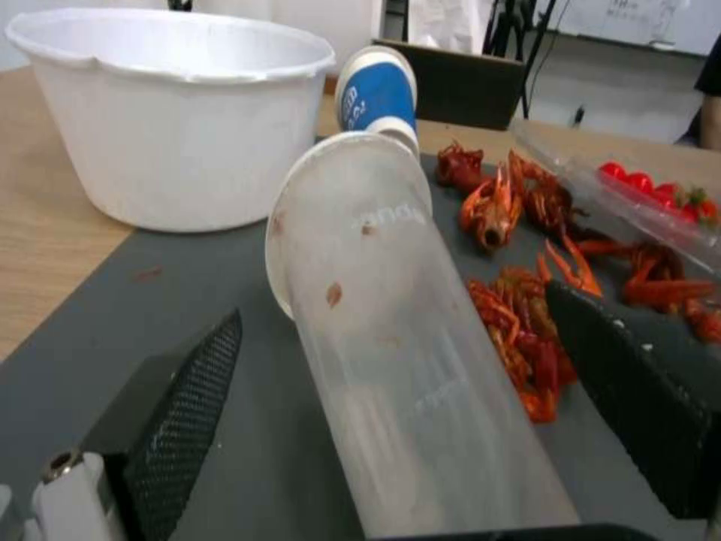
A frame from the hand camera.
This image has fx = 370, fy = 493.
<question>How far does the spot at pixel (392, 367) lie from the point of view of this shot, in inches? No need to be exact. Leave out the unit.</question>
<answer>4</answer>
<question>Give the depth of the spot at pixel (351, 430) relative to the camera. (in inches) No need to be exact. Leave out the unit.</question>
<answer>4</answer>
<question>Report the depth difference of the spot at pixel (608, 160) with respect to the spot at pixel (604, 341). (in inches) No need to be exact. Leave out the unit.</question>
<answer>17</answer>
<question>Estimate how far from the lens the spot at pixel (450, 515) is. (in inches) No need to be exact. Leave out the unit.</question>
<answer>4</answer>
